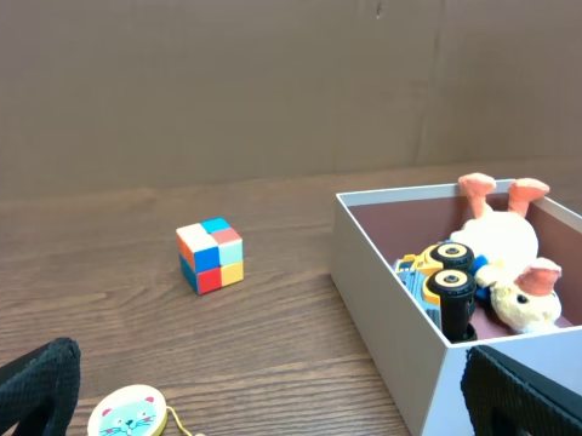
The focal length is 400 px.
Would a rule saying the gripper must be to the right of the plush duck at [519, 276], in the camera's view, be satisfied?
Answer: no
To slide the plush duck away from the centre of the photo, which side of it should I push, right or left?
Answer: left
As the camera sees it, are both 'the gripper isn't left of the cube at [209, 240]' and 'the cube at [209, 240] isn't right of the gripper' true?
Answer: yes
